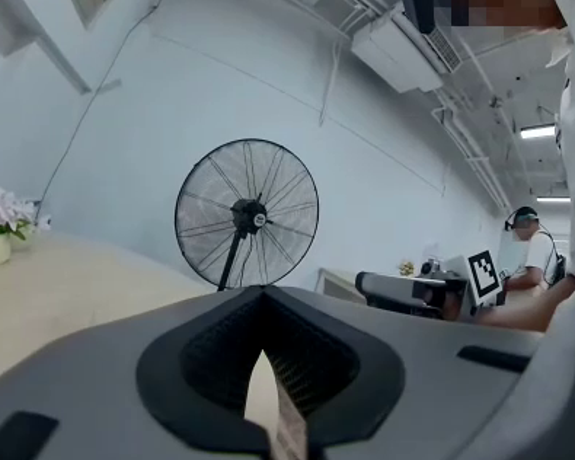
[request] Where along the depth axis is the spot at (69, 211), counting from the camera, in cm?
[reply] roughly 106.6 cm
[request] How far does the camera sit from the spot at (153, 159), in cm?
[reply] roughly 130.4 cm
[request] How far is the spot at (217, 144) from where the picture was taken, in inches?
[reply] roughly 59.6 in
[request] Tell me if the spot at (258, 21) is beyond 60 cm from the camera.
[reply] yes
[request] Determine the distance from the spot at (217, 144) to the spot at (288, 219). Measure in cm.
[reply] roughly 85.0 cm
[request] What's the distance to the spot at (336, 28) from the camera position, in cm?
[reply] roughly 165.7 cm
